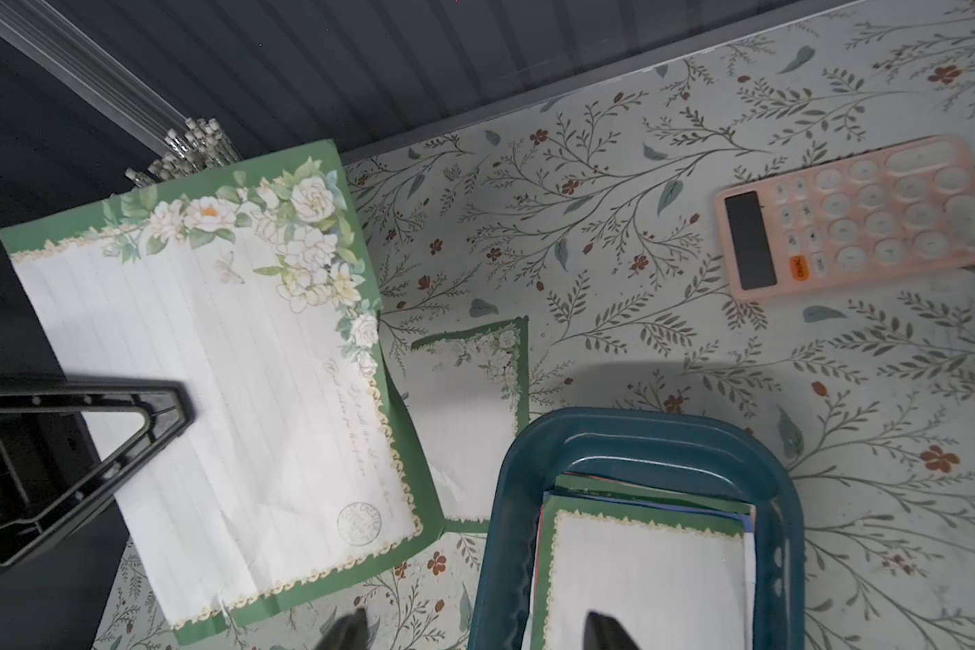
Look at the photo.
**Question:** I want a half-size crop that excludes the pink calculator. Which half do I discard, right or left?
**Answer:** right

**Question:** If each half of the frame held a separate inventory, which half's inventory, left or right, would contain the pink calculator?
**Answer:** right

